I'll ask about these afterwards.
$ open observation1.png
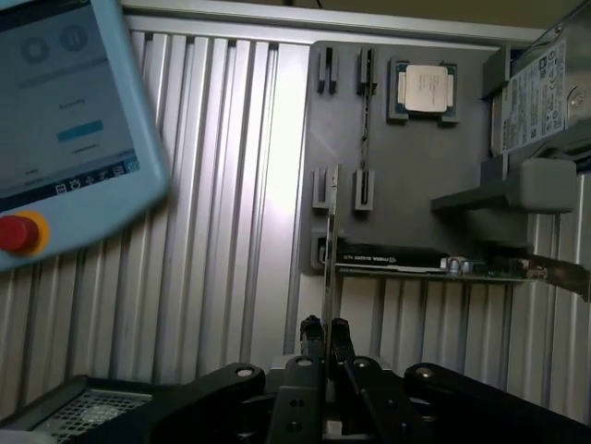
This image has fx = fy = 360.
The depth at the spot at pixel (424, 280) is 34 cm.
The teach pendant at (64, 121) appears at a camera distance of 30 cm.
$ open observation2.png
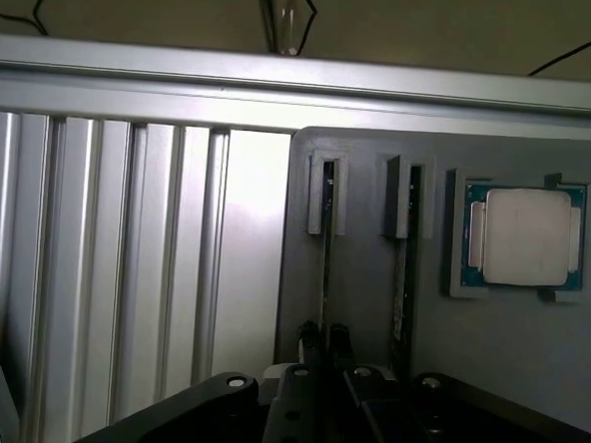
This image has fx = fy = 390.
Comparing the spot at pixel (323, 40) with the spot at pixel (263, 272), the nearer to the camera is the spot at pixel (263, 272).
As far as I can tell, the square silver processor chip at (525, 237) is 17 cm from the camera.
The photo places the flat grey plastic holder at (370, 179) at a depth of 18 cm.
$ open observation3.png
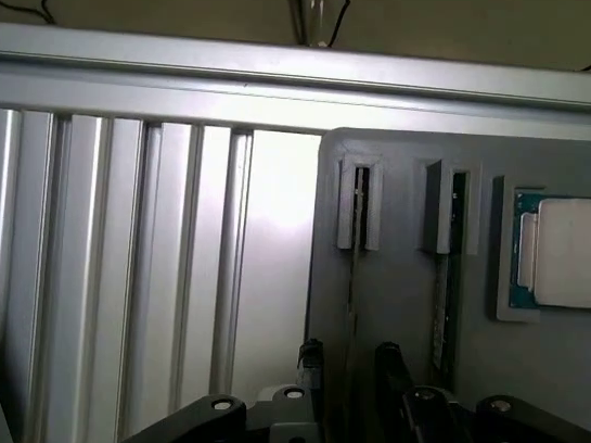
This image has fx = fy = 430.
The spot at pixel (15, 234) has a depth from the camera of 19 cm.
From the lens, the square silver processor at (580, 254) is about 16 cm away.
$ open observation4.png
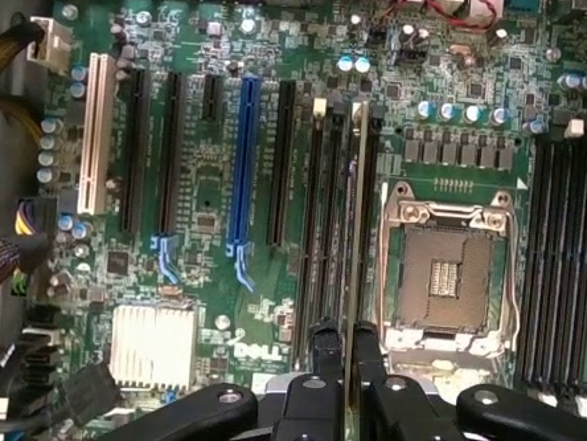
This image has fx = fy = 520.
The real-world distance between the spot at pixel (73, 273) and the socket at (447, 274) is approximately 21 cm.
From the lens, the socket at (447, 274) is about 29 cm away.
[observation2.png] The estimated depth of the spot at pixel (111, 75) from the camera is 19 cm.
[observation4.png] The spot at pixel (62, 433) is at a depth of 29 cm.
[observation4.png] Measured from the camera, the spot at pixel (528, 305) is 29 cm away.
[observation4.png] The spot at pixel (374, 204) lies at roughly 29 cm from the camera.
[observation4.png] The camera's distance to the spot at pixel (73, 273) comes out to 30 cm.
